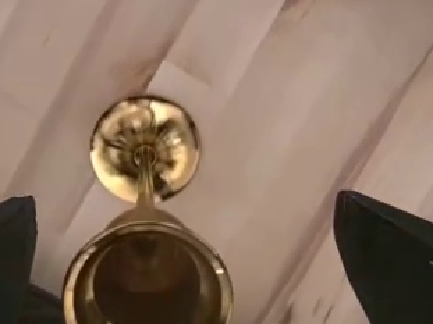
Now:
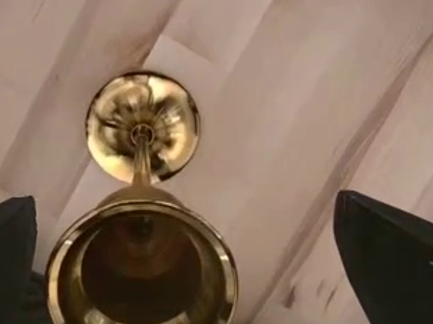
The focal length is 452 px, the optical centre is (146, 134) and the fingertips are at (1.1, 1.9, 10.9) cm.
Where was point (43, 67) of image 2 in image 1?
[51, 90]
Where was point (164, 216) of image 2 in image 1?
[167, 236]
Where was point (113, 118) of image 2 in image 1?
[117, 140]
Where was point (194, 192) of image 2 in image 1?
[194, 213]
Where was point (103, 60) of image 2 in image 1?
[108, 84]
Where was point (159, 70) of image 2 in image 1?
[161, 94]
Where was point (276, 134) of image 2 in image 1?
[273, 156]
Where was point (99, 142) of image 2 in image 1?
[104, 162]
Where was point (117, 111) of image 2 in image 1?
[121, 134]
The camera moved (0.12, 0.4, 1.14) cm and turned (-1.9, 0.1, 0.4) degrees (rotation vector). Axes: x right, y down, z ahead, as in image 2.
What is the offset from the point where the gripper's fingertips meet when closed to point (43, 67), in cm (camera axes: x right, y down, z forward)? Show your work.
In image 1: (51, 90)
Lens distortion: small
With the camera's turn undone = (51, 90) rotated by (1.9, -0.1, -0.4) degrees = (49, 75)
Parallax in y = 75 − 67 = 8 px, too small to triangulate
Depth by eye ≈ 26.0 cm
Right of the camera = (x − centre x) × depth ÷ focal length = (43 − 146) × 26.0 ÷ 452 = -5.9 cm
Down from the camera = (y − centre y) × depth ÷ focal length = (67 − 134) × 26.0 ÷ 452 = -3.9 cm
From the fingertips = (right, down, depth) − fingertips = (-5.9, -3.9, 26.0) − (1.1, 1.9, 10.9) = (-7.0, -5.8, 15.1) cm
Between the fingers? no
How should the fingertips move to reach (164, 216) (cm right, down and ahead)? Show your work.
In image 1: (167, 236)
Lens distortion: small
With the camera's turn undone = (167, 236) rotated by (1.9, -0.1, -0.4) degrees = (167, 220)
Parallax in y = 220 − 216 = 4 px, too small to triangulate
Depth by eye ≈ 8.3 cm
Right of the camera = (x − centre x) × depth ÷ focal length = (164 − 146) × 8.3 ÷ 452 = 0.3 cm
Down from the camera = (y − centre y) × depth ÷ focal length = (216 − 134) × 8.3 ÷ 452 = 1.5 cm
From the fingertips = (right, down, depth) − fingertips = (0.3, 1.5, 8.3) − (1.1, 1.9, 10.9) = (-0.8, -0.4, -2.6) cm
Between the fingers? maybe
